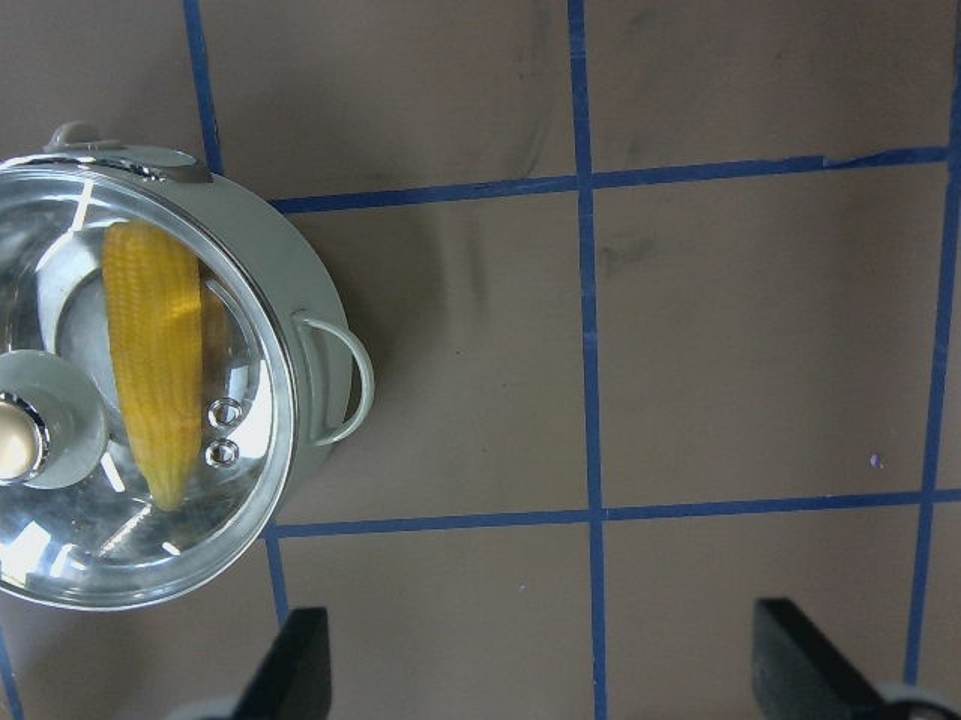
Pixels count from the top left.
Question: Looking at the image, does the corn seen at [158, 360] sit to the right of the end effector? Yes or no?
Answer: No

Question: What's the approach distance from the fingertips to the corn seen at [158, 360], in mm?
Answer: Around 243mm forward.

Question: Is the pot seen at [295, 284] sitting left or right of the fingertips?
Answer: Left, that's it.

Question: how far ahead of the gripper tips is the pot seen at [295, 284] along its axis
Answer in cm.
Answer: About 23.1cm along the axis.

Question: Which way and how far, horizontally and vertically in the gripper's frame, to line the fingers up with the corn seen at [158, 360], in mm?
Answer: It's 199mm left and 36mm up in the gripper's frame.

